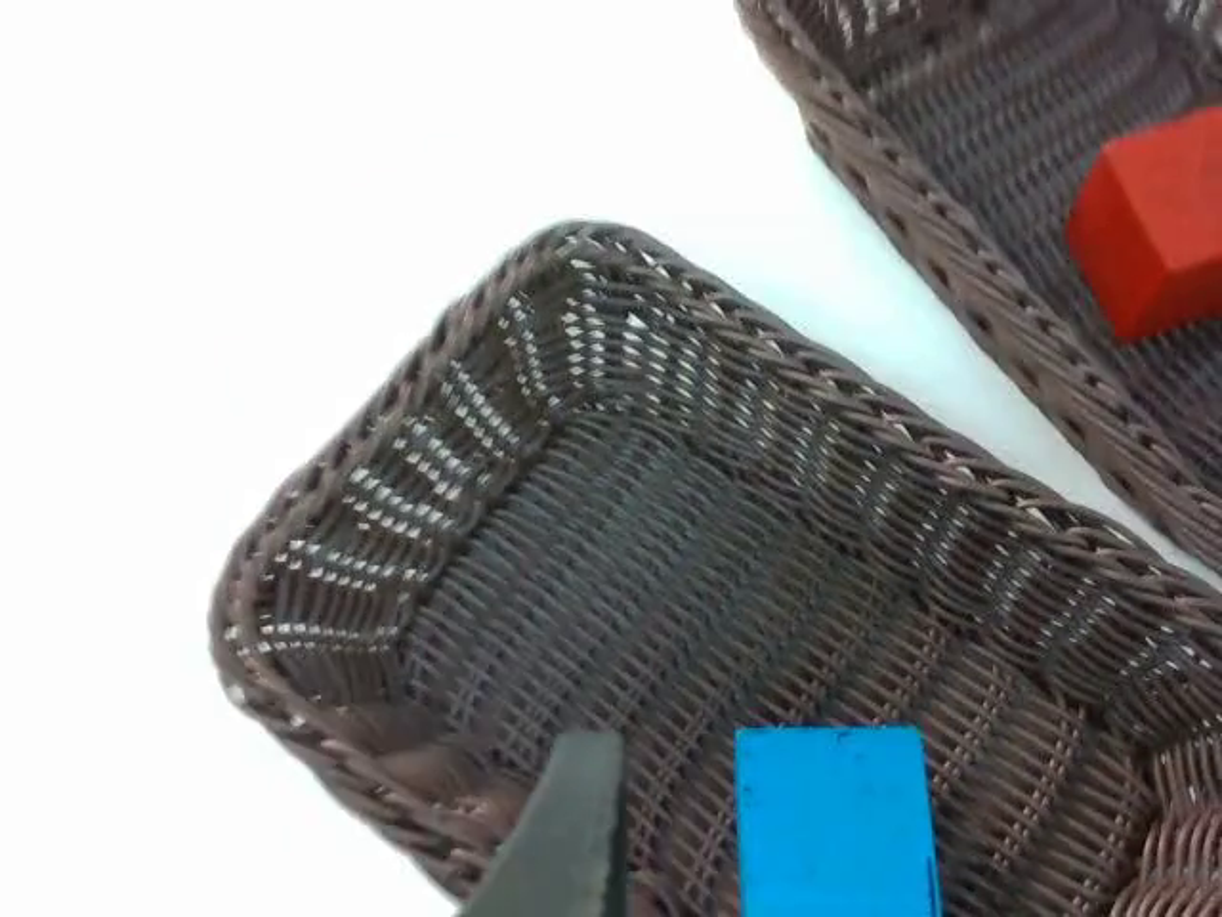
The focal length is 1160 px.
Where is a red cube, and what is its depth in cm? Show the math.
Pixel: (1142, 230)
Edges: (1144, 130), (1144, 335)
Size in pixels = 335 - 130 = 205 px
Actual size ≈ 6.7 cm
Depth = focal length · actual size / size in pixels = 1160 · 6.7 / 205 = 37.9 cm
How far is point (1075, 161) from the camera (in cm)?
43.7
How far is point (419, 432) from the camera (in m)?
0.375
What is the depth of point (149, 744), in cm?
39.5
